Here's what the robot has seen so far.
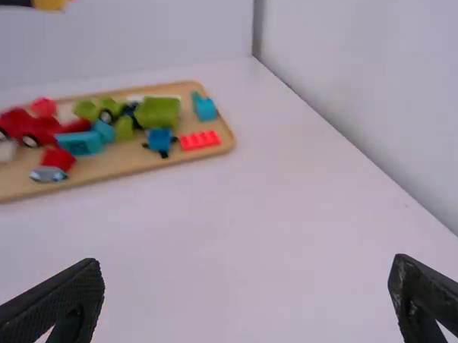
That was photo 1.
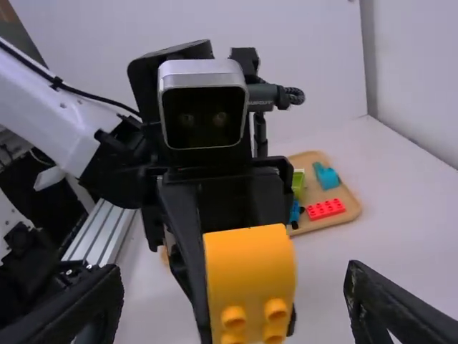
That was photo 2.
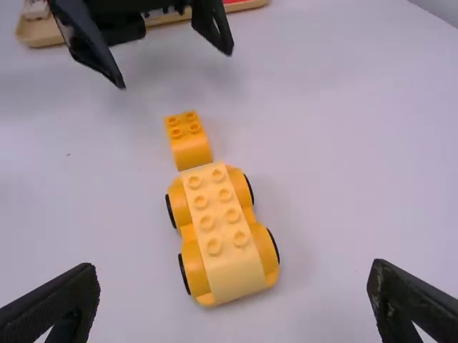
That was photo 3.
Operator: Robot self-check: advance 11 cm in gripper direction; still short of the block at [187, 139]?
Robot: yes
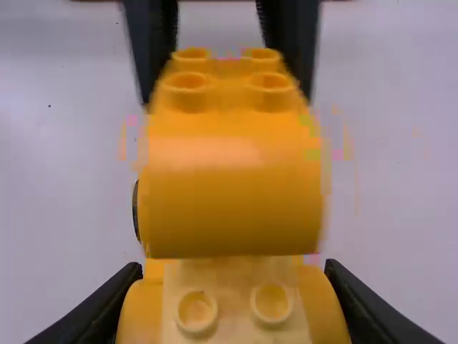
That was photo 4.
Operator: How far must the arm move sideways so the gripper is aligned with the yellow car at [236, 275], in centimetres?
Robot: About 0.1 cm right, I think.
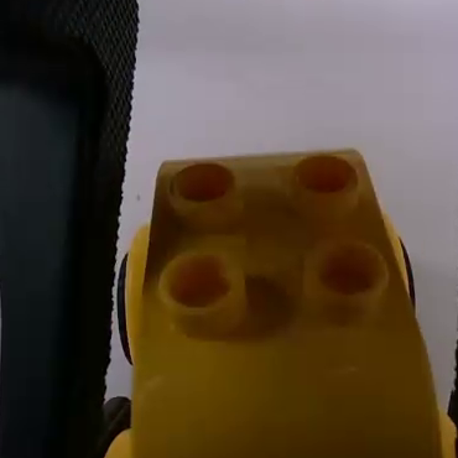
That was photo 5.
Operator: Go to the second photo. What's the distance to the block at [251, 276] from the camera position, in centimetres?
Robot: The depth is 9.6 cm.
